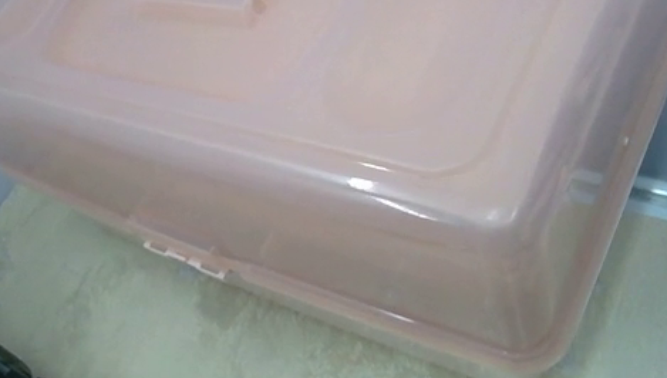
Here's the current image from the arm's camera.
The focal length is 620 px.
1. In terms of distance from the camera, does the surface at x=94, y=36 exceed the surface at x=472, y=201?
A) Yes B) No
A
2. Along the viewing direction, how far away is the surface at x=437, y=41?
A) 1.143 m B) 0.548 m C) 0.126 m D) 0.263 m
D
3. Out of the surface at x=263, y=226 and the surface at x=132, y=273, which one is the farther away?
A) the surface at x=263, y=226 B) the surface at x=132, y=273
B
4. Please compute the straight-line distance between the surface at x=472, y=201 and the surface at x=263, y=226.
A) 0.219 m B) 0.111 m
B
5. Depth estimate for the surface at x=652, y=0, please.
A) 0.297 m B) 0.191 m
A
6. What is the depth value of the surface at x=296, y=107?
A) 0.574 m B) 0.266 m C) 0.123 m
B
